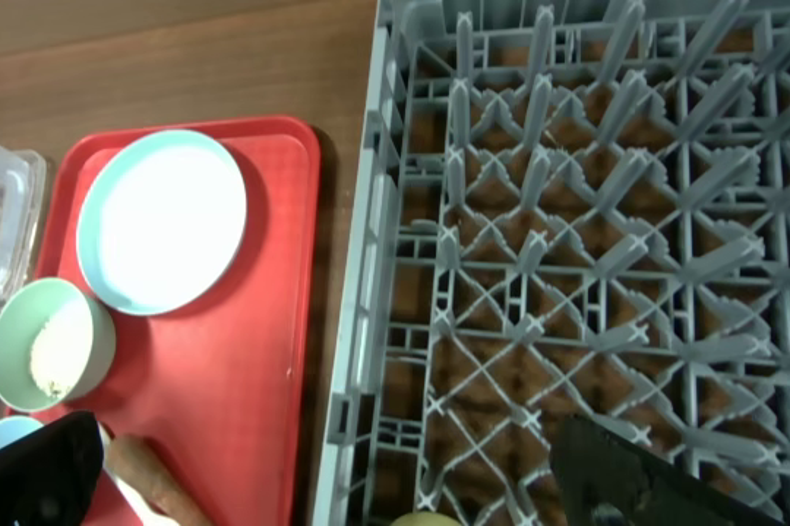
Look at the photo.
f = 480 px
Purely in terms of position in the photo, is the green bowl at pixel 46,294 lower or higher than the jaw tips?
Higher.
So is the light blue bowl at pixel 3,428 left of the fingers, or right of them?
Left.
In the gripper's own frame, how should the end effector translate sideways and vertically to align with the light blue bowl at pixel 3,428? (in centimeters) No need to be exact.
28 cm left, 23 cm down.
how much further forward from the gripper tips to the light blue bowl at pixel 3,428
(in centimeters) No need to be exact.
24 cm.
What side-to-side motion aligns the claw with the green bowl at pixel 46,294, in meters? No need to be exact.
0.27 m left.
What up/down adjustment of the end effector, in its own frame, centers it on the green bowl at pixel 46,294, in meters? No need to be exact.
0.14 m down.
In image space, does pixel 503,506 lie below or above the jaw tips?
Below.
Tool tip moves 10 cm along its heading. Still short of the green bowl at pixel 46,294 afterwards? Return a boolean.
True
